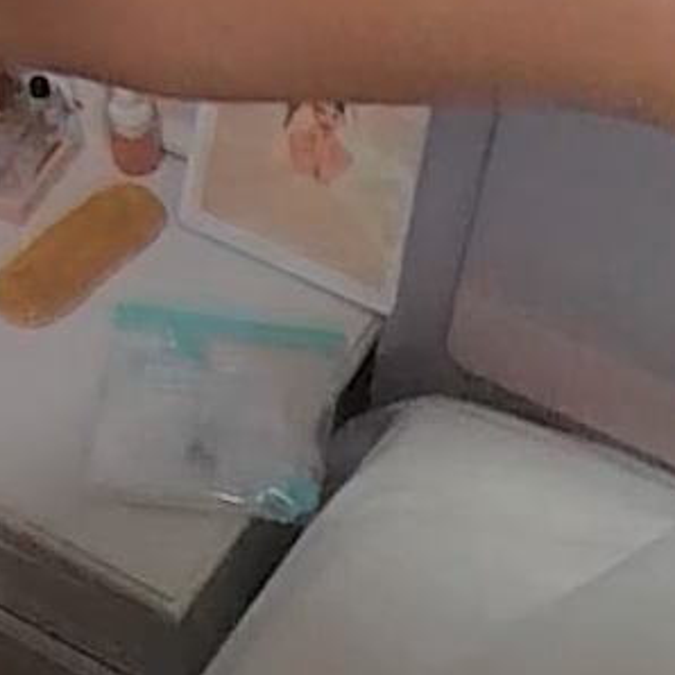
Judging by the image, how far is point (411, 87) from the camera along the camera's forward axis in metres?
0.326

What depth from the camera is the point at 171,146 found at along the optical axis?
3.372 ft

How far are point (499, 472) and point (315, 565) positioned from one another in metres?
0.133

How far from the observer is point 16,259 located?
0.969 m

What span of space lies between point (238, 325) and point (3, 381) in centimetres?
17.3

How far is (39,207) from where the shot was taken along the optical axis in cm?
99.9

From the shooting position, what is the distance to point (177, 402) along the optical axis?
0.908 meters

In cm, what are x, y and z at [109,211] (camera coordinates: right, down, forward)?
(-17.4, -9.6, 100.9)

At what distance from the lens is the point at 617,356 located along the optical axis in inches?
32.28

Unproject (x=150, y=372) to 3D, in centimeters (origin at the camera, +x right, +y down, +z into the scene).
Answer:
(-13.2, 2.5, 92.3)

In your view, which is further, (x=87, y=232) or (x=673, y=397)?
(x=87, y=232)

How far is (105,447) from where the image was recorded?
87.3 centimetres

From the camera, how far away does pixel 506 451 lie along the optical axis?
0.859m

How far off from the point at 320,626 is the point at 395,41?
0.524 metres

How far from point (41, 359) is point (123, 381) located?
61mm

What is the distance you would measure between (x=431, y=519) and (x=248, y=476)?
0.417ft

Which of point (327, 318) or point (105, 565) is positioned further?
point (327, 318)

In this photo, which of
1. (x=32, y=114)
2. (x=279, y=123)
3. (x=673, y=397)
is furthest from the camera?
(x=32, y=114)

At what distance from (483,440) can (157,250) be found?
28.9 centimetres

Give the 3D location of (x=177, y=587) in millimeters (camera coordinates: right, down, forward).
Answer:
(-102, 160, 826)

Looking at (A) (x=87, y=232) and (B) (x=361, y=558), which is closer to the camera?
(B) (x=361, y=558)

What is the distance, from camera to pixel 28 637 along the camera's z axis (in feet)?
3.364

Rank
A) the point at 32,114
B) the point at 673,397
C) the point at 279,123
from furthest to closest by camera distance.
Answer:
the point at 32,114
the point at 279,123
the point at 673,397
